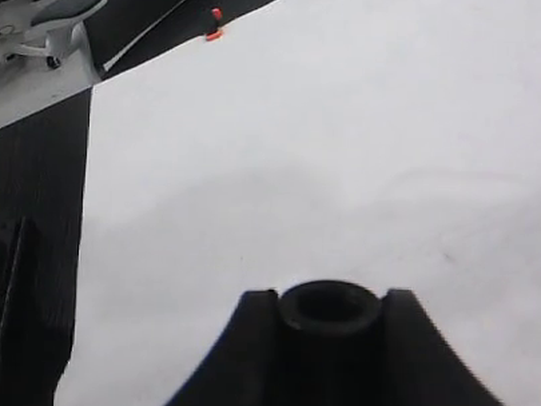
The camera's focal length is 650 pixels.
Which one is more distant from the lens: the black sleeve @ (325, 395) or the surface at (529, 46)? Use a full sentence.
Between the black sleeve @ (325, 395) and the surface at (529, 46), the one lying at greater depth is the surface at (529, 46).
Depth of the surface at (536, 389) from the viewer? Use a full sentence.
As far as I can tell, the surface at (536, 389) is 24 centimeters from the camera.
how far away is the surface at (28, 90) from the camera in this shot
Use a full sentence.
In this image, the depth of the surface at (28, 90) is roughly 261 centimeters.
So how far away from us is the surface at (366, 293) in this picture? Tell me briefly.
The surface at (366, 293) sits 11 centimeters from the camera.
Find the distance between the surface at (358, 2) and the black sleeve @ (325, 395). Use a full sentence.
The Euclidean distance from the surface at (358, 2) to the black sleeve @ (325, 395) measures 48 centimeters.
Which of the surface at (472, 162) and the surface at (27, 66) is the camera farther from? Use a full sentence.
Of the pair the surface at (472, 162) and the surface at (27, 66), the one farther out is the surface at (27, 66).
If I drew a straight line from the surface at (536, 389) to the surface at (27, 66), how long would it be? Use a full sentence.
From the surface at (536, 389) to the surface at (27, 66) it is 291 centimeters.
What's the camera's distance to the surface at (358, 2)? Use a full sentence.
The range from the camera to the surface at (358, 2) is 54 centimeters.
